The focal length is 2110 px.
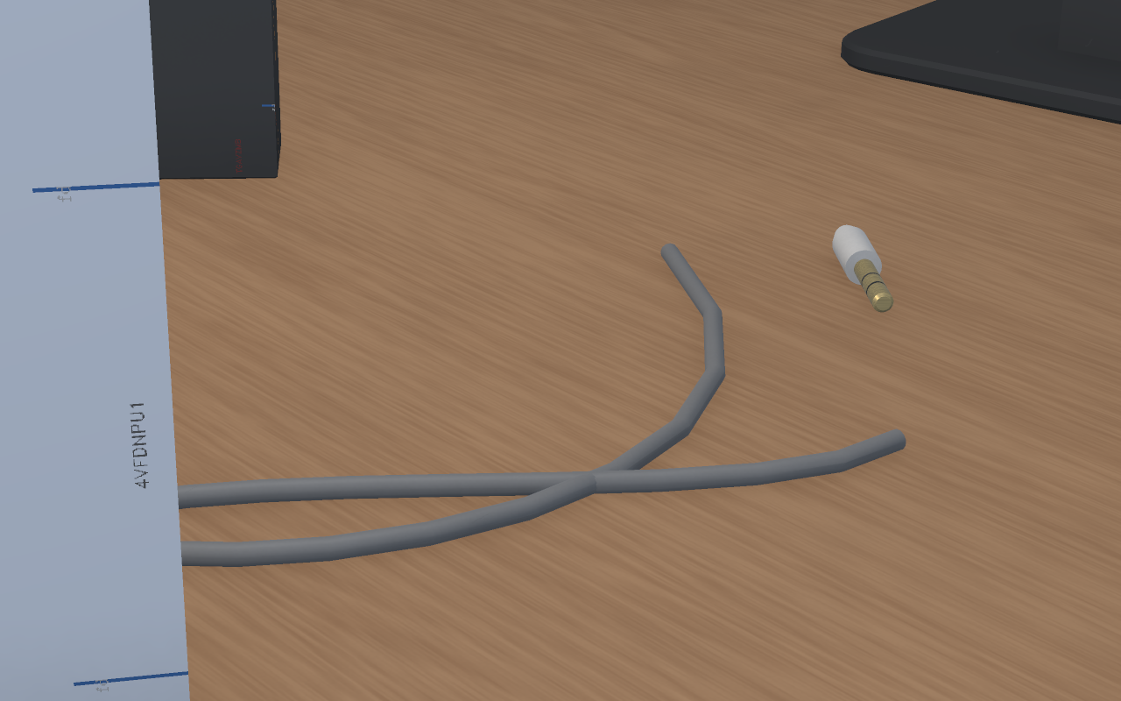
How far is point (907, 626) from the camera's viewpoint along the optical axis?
0.46 m

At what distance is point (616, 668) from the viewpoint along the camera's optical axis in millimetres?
444

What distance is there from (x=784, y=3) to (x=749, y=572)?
0.55m

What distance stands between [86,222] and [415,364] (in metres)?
0.24

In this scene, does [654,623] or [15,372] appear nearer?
[15,372]

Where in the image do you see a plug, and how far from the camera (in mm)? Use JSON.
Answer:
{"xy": [862, 265], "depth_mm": 645}

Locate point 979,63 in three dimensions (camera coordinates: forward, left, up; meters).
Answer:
(0.859, -0.170, 0.117)

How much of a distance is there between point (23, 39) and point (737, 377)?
0.28 m

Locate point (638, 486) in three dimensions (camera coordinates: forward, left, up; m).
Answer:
(0.517, -0.019, -0.033)

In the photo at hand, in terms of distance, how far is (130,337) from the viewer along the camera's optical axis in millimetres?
367

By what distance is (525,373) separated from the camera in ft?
1.92

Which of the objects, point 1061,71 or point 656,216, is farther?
point 1061,71

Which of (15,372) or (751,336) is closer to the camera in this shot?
(15,372)

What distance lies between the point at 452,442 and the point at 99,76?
21.3 centimetres

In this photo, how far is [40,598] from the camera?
1.255 feet

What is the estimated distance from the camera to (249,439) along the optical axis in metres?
0.54

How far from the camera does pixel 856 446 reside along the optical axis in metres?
0.53

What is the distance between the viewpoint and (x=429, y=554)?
489 millimetres
